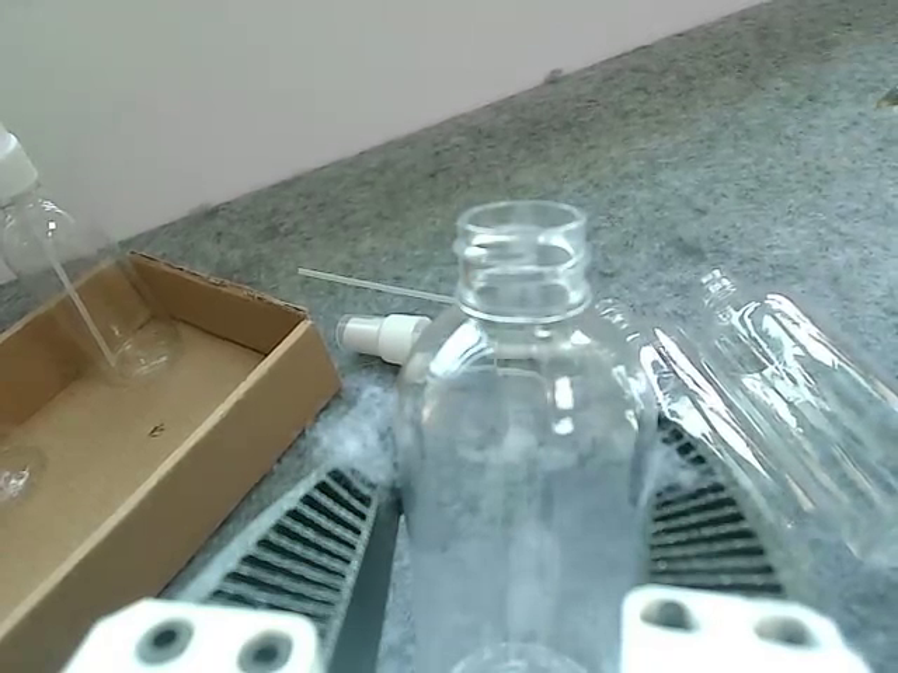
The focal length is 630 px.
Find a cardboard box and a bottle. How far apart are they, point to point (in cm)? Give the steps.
Cardboard box: pixel (155, 497), depth ≈ 21.2 cm
Bottle: pixel (519, 417), depth ≈ 10.7 cm
Difference across the image ≈ 11.7 cm
Depth difference = 21.2 - 10.7 = 10.5 cm
Straight-line distance = √(difference across the image² + depth difference²) = √(11.7² + 10.5²) = 15.7 cm
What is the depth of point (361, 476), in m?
0.116
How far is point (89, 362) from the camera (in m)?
0.322
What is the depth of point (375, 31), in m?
0.401
